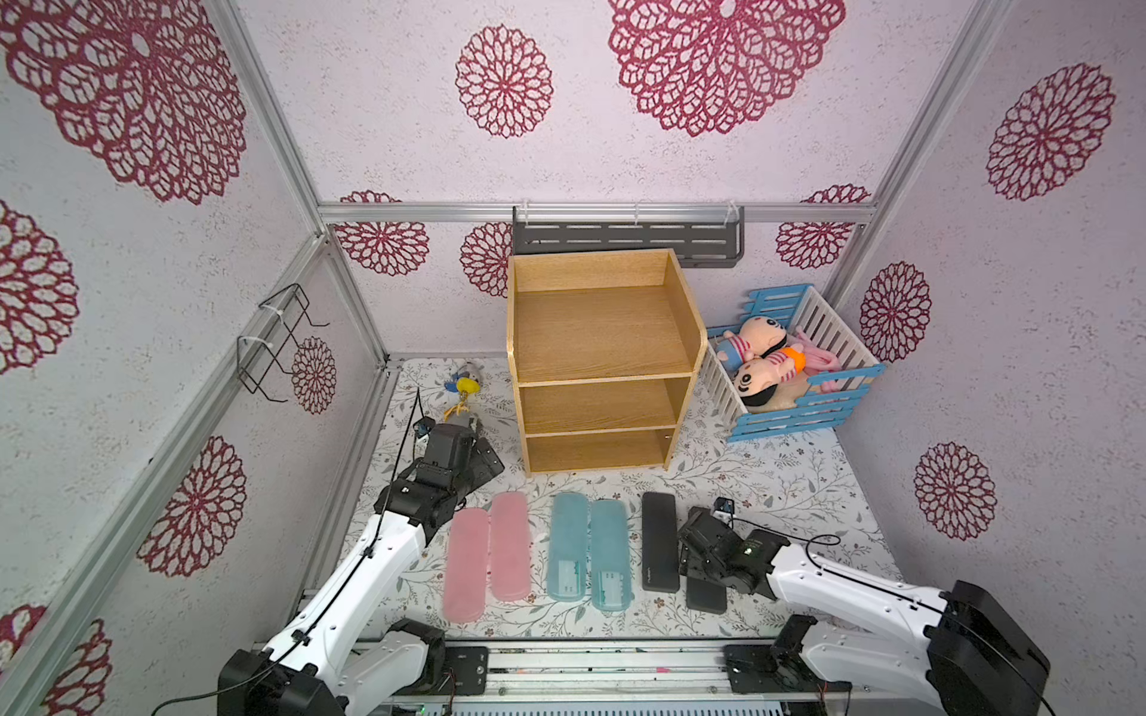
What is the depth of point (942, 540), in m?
0.813
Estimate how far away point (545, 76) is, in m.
0.776
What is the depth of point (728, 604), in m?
0.823
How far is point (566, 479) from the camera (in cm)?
99.6
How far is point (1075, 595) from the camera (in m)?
0.601
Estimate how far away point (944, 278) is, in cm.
81.6
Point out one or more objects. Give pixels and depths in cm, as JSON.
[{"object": "pink plush toy", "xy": [818, 360], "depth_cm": 105.2}, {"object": "aluminium base rail", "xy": [664, 675], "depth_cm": 76.0}, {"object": "blue white toy crib", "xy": [790, 362], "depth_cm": 99.7}, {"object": "yellow blue toy figure", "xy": [461, 381], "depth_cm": 113.1}, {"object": "wooden three-tier shelf", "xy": [607, 351], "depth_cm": 80.5}]
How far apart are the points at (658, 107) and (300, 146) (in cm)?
68.8
